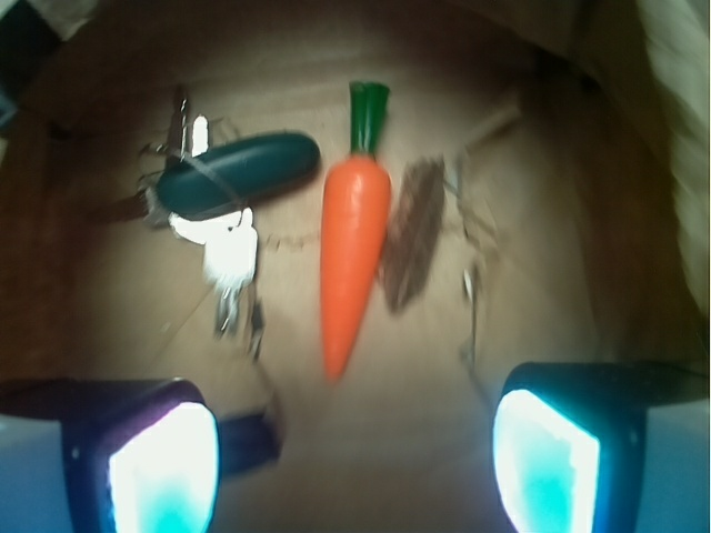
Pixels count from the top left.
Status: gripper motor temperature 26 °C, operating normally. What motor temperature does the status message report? 26 °C
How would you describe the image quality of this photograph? The image is rather soft and blurred, with dark edges and overexposed bright areas.
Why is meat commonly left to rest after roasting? Resting allows the juices to redistribute, so that less liquid is lost when the meat is carved.
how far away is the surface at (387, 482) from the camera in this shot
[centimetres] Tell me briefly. About 16.8 centimetres.
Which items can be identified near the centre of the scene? A toy carrot, a dark green oblong object, shiny metal pieces and a brown, bark-like piece
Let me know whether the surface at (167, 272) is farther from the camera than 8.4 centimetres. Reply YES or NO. YES
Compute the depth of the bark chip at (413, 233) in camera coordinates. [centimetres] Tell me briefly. Estimated at 17.4 centimetres.
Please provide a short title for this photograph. Assorted Small Objects Beneath a Gripper
